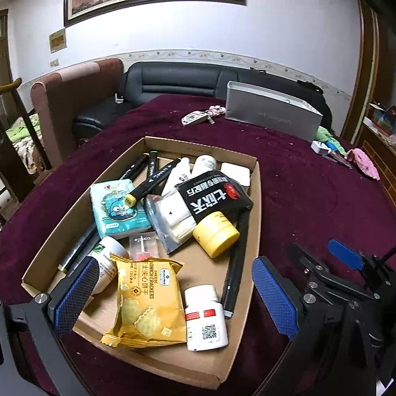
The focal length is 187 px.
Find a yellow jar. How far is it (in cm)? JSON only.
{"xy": [215, 233], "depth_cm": 17.3}
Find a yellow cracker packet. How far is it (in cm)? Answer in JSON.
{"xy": [146, 302], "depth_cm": 12.3}
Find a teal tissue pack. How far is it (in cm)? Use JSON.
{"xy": [119, 210], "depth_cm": 19.9}
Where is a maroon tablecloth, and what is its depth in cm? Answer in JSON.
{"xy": [310, 189], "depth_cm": 28.6}
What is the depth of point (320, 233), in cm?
21.6
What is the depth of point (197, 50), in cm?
124.9
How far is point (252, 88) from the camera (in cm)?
52.1
